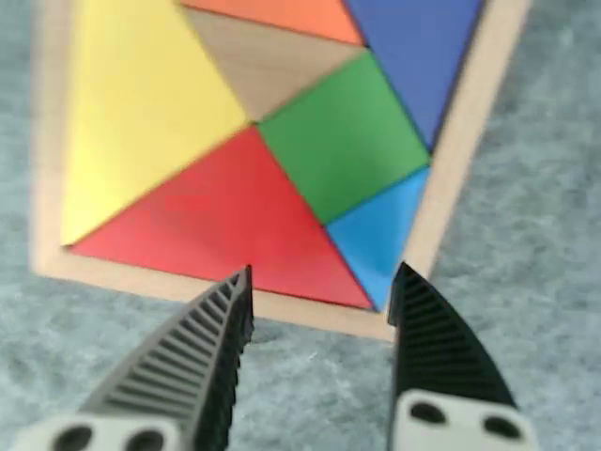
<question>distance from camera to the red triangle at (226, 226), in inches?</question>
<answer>5.1 inches</answer>
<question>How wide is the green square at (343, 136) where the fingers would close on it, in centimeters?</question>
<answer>3.6 centimeters</answer>
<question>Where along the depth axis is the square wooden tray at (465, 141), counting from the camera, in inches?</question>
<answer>4.6 inches</answer>
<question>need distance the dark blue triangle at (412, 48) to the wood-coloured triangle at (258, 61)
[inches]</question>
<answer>1.6 inches</answer>
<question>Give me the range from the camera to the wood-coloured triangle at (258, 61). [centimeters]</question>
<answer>11.3 centimeters</answer>
